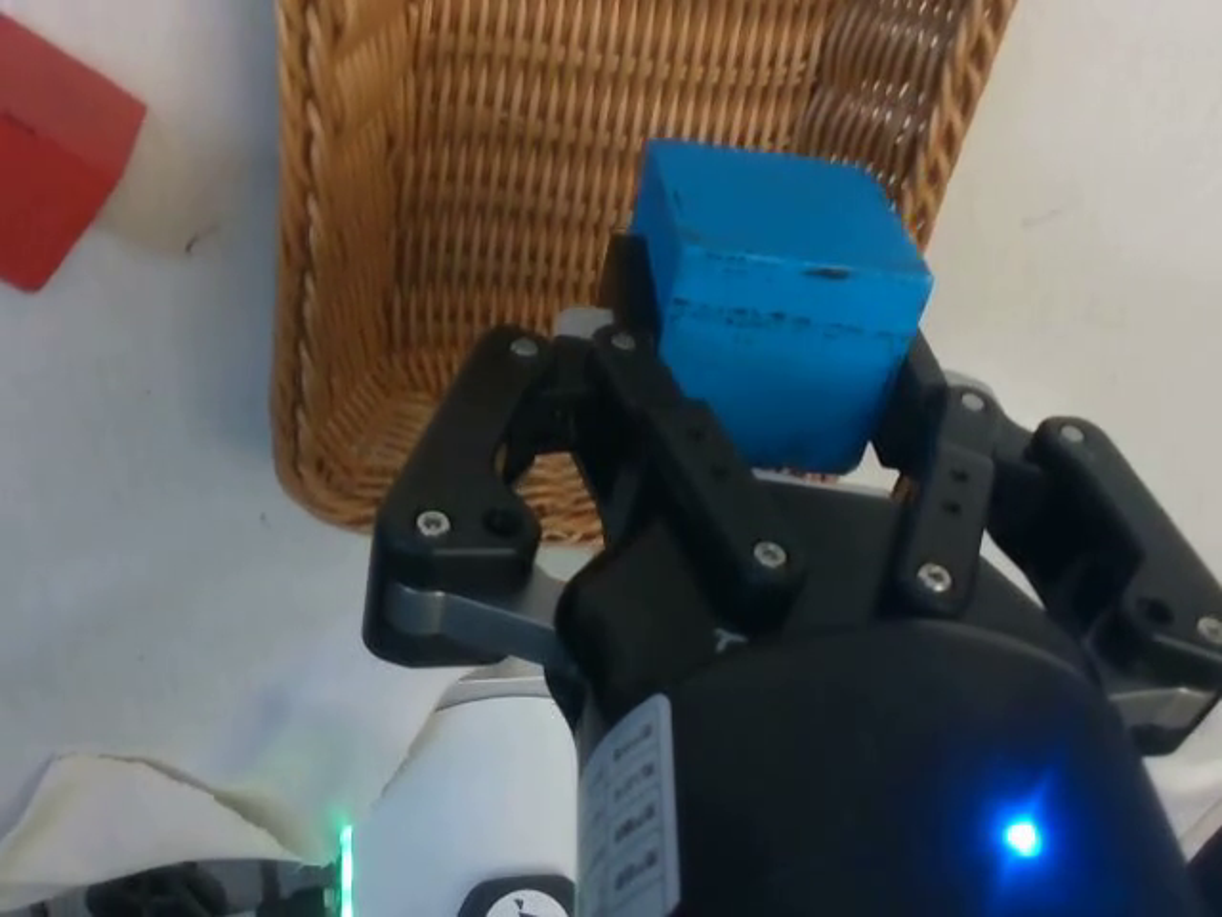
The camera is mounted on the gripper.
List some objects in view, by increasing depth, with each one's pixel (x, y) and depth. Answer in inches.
1. red cube: [67, 134], 12.5 in
2. brown wicker basket: [453, 170], 14.7 in

